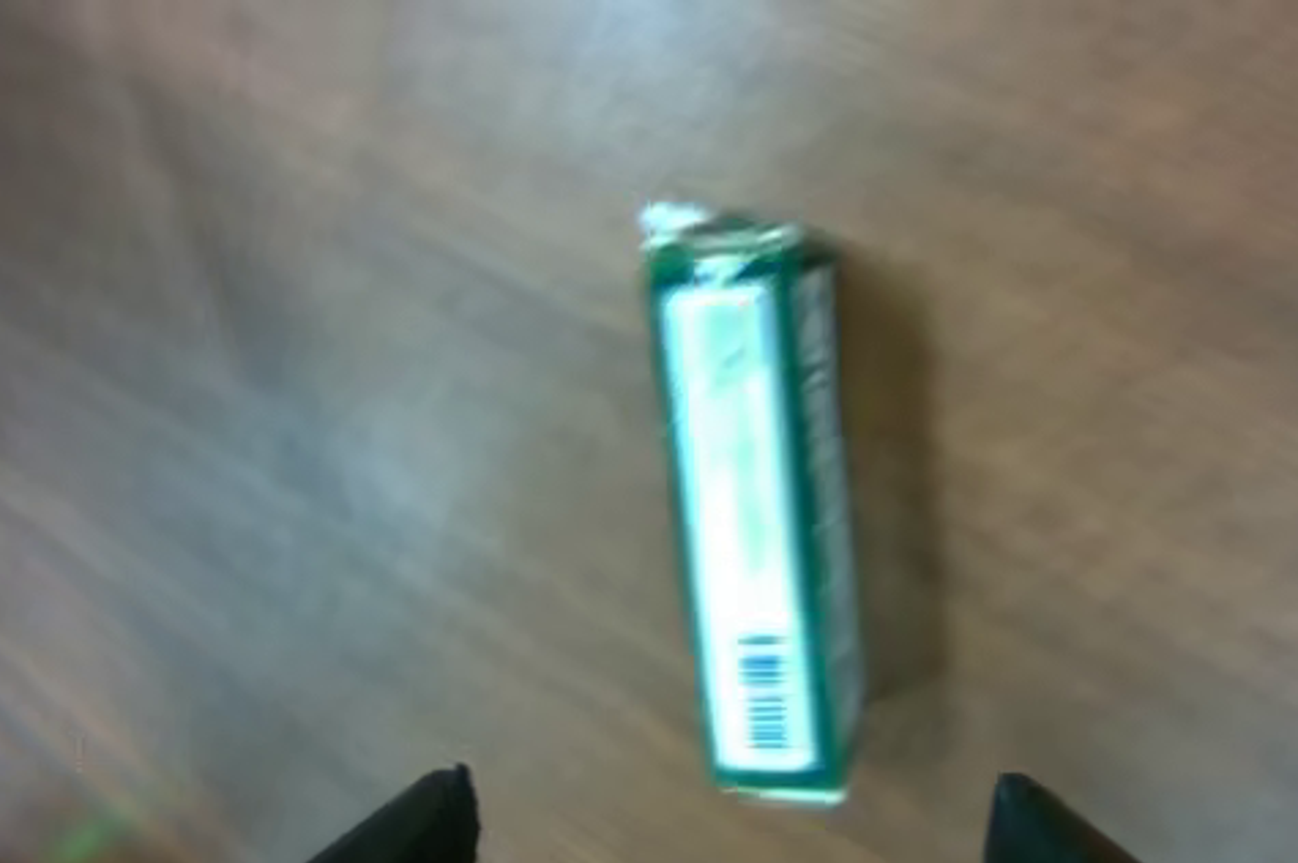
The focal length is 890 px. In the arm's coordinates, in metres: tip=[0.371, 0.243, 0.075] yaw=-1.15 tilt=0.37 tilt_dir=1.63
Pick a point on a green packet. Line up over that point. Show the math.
Green packet: at (741, 274)
Where the gripper would land: (884, 548)
Error right in the picture: about -0.020 m
Error up in the picture: about 0.052 m
Picture right, in the arm's axes = (cos(yaw), sin(yaw)) = (cos(-1.15), sin(-1.15)) = (0.408, -0.913)
Picture up, in the arm's axes = (-sin(yaw), cos(yaw)) = (0.913, 0.408)
Move = error right * picture right + error up * picture up = -0.020 * (0.408, -0.913) + 0.052 * (0.913, 0.408) = (0.039, 0.039) m
Target = tip + move = (0.371, 0.243) + (0.039, 0.039) = (0.410, 0.282) m
Length of the move = sqrt(0.039^2 + 0.039^2) = 0.055 m
Lined up before moving (within 0.02 m)? 0.055 >= 0.02, so no
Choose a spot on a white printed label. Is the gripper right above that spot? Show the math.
White printed label: at (722, 340)
Where the gripper would land: (884, 548)
Error right in the picture: about -0.022 m
Error up in the picture: about 0.042 m
Picture right, in the arm's axes = (cos(yaw), sin(yaw)) = (cos(-1.15), sin(-1.15)) = (0.408, -0.913)
Picture up, in the arm's axes = (-sin(yaw), cos(yaw)) = (0.913, 0.408)
Move = error right * picture right + error up * picture up = -0.022 * (0.408, -0.913) + 0.042 * (0.913, 0.408) = (0.029, 0.037) m
Target = tip + move = (0.371, 0.243) + (0.029, 0.037) = (0.400, 0.280) m
Length of the move = sqrt(0.029^2 + 0.037^2) = 0.047 m
Lined up (within 0.02 m)? 0.047 >= 0.02, so no
